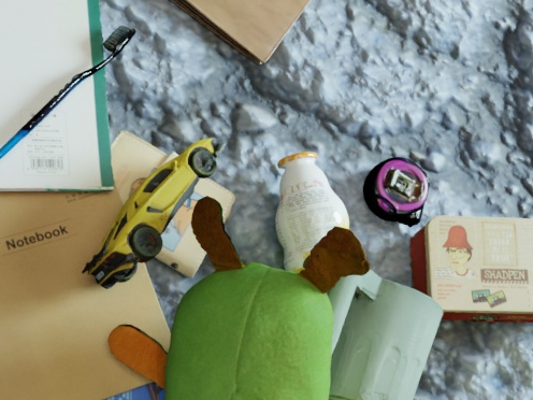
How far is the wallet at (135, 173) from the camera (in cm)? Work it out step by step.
Endpoints: (113, 140), (228, 219)
True size ≈ 11.7 cm
Apparent size = √((228 - 113)² + (219 - 140)²) = 140 px
Focal length ≈ 990 px
Depth = focal length × true size / apparent size = 990 × 11.7 / 140 = 82.7 cm
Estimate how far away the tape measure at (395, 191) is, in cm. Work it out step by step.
Endpoints: (395, 157), (395, 222)
True size ≈ 5.9 cm
Apparent size = 222 - 157 = 65 px
Depth = focal length × true size / apparent size = 990 × 5.9 / 65 = 89.9 cm
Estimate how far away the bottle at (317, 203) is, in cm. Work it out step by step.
Endpoints: (280, 159), (303, 265)
True size ≈ 9.2 cm
Apparent size = √((303 - 280)² + (265 - 159)²) = 108 px
Depth = focal length × true size / apparent size = 990 × 9.2 / 108 = 84.3 cm
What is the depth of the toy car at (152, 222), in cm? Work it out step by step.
Endpoints: (203, 138), (113, 285)
True size ≈ 13.4 cm
Apparent size = √((203 - 113)² + (285 - 138)²) = 172 px
Depth = focal length × true size / apparent size = 990 × 13.4 / 172 = 77.1 cm
